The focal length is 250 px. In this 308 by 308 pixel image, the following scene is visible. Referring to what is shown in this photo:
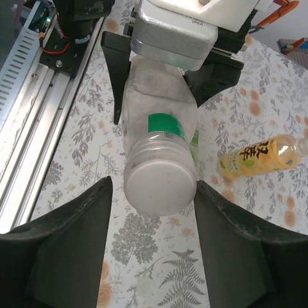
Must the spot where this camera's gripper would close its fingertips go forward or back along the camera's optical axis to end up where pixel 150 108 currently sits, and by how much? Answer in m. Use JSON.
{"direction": "forward", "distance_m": 0.025}

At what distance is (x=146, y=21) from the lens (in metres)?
0.12

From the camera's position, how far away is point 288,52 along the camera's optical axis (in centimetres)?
83.8

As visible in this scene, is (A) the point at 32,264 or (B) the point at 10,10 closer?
(A) the point at 32,264

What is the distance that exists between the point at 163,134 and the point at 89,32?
1.454ft

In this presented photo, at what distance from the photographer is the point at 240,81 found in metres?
0.67

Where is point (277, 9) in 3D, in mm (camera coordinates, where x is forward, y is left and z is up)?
(705, -350, 411)

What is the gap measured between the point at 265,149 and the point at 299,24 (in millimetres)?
523

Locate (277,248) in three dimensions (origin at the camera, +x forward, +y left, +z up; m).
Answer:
(0.048, -0.024, -0.018)

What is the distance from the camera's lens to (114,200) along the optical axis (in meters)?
0.47

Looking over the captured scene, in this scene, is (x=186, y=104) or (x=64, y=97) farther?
(x=64, y=97)

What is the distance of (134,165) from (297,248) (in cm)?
9.8

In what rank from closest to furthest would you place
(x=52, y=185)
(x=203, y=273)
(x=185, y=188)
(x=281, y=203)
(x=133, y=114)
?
(x=185, y=188), (x=133, y=114), (x=52, y=185), (x=203, y=273), (x=281, y=203)

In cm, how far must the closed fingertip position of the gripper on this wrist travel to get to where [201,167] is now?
42.8

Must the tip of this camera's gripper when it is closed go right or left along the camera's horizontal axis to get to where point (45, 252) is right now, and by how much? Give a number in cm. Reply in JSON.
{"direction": "left", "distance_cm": 2.5}

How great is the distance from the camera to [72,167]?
45.8 cm

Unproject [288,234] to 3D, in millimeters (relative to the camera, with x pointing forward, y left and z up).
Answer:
(71, -38, -23)

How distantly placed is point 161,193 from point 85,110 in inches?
15.40

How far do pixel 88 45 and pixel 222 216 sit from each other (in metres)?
0.52

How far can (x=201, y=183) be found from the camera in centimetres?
13.7

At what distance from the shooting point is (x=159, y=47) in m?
0.13

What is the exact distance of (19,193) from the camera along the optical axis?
0.42 meters

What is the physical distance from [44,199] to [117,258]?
6.55 inches

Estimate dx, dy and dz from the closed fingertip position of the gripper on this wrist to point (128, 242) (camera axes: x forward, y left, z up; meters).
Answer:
(0.317, 0.046, -0.146)

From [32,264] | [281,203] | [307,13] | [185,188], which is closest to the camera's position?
[32,264]

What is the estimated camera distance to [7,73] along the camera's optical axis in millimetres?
449

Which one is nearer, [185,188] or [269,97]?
[185,188]
